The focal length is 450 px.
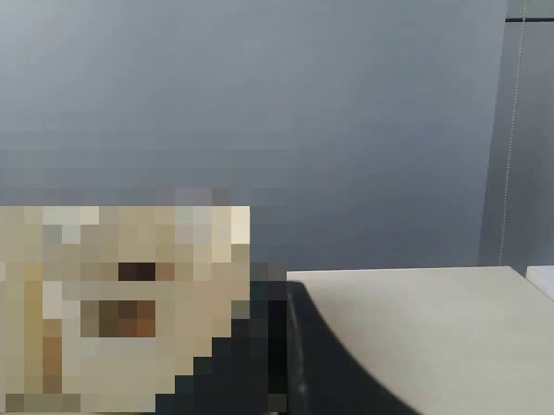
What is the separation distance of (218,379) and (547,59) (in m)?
1.032

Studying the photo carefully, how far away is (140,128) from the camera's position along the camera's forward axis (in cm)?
86.5

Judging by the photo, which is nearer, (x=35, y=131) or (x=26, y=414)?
(x=26, y=414)

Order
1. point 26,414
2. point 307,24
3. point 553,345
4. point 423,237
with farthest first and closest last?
1. point 423,237
2. point 307,24
3. point 553,345
4. point 26,414

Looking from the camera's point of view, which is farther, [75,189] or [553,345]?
[75,189]

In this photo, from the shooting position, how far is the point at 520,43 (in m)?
0.877

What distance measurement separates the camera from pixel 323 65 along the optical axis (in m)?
0.841

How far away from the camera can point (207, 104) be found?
855 mm

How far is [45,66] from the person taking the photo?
82.7 centimetres

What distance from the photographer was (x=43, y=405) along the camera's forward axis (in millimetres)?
444

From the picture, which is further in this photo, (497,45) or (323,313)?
(497,45)

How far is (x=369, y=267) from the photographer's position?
37.99 inches

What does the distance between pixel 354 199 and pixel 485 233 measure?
12.38 inches

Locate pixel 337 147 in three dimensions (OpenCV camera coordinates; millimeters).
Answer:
(118, -118, 888)

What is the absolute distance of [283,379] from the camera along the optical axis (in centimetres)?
9.9

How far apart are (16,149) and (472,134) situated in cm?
87.6

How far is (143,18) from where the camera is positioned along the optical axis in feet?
2.645

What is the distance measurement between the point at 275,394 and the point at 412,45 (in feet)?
2.783

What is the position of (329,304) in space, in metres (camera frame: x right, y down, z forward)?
(0.070, 0.129, 0.609)

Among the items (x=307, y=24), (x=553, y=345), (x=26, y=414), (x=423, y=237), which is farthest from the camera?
(x=423, y=237)

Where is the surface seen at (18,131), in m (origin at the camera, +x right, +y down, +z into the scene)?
(-0.482, -0.142, 0.860)

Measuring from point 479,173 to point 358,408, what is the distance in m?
0.943

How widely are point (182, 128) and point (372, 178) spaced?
38.4 centimetres
